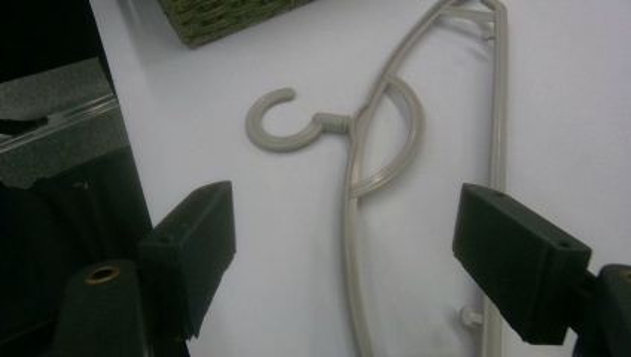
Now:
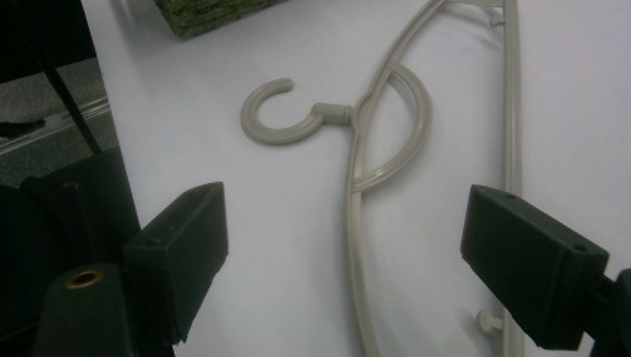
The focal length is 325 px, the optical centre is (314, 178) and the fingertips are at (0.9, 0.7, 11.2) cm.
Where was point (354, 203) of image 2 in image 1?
[351, 207]
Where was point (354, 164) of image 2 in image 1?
[352, 171]
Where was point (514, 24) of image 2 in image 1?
[504, 38]
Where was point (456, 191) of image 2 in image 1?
[446, 196]
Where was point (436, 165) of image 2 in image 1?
[428, 172]
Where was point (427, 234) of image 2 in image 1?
[419, 236]
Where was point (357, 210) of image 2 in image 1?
[354, 214]
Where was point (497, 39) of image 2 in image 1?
[488, 52]
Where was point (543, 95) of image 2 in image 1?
[529, 107]
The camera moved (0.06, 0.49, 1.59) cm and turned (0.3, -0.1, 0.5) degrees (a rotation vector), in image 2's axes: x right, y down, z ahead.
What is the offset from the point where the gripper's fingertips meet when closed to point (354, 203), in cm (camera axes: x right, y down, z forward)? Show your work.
In image 1: (351, 207)
Lens distortion: small
Corrected for the turn = (351, 207) rotated by (-0.3, 0.1, -0.5) degrees = (352, 208)
Disparity in y = 208 − 203 = 5 px, too small to triangulate
Depth ≈ 19.1 cm
Right of the camera = (x − centre x) × depth / focal length = (354 − 314) × 19.1 / 325 = 2.4 cm
Down from the camera = (y − centre y) × depth / focal length = (203 − 178) × 19.1 / 325 = 1.5 cm
Offset = (right, down, depth) − fingertips = (2.4, 1.5, 19.1) − (0.9, 0.7, 11.2) = (1.5, 0.8, 7.9) cm
Between the fingers? no
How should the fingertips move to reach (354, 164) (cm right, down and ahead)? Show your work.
In image 1: (352, 171)
Lens distortion: small
Corrected for the turn = (352, 171) rotated by (-0.3, 0.1, -0.5) degrees = (353, 172)
Disparity in y = 172 − 164 = 8 px, too small to triangulate
Depth ≈ 20.5 cm
Right of the camera = (x − centre x) × depth / focal length = (354 − 314) × 20.5 / 325 = 2.5 cm
Down from the camera = (y − centre y) × depth / focal length = (164 − 178) × 20.5 / 325 = -0.9 cm
Offset = (right, down, depth) − fingertips = (2.5, -0.9, 20.5) − (0.9, 0.7, 11.2) = (1.6, -1.6, 9.3) cm
Between the fingers? no
